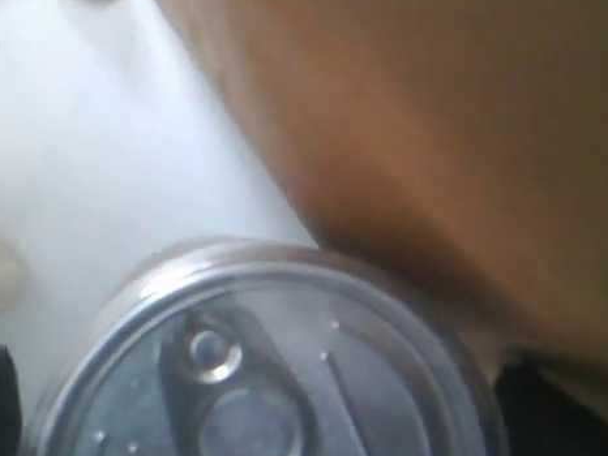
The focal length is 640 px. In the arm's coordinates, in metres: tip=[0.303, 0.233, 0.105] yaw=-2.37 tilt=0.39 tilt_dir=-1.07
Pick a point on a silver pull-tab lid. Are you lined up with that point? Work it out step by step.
Silver pull-tab lid: at (266, 424)
Spot straight below the gripper: (261, 421)
Offset right in the picture ≈ -0.003 m
Offset up in the picture ≈ 0.007 m
Picture right, in the arm's axes = (cos(yaw), sin(yaw)) = (cos(-2.37), sin(-2.37)) = (-0.717, -0.697)
Picture up, in the arm's axes = (-sin(yaw), cos(yaw)) = (0.697, -0.717)
Move = offset right * picture right + offset up * picture up = -0.003 * (-0.717, -0.697) + 0.007 * (0.697, -0.717) = (0.007, -0.003) m
Target = tip + move = (0.303, 0.233) + (0.007, -0.003) = (0.310, 0.230) m
Length of the move = sqrt(0.007^2 + (-0.003)^2) = 0.008 m
Lined up (within 0.02 m)? 0.008 < 0.02, so yes
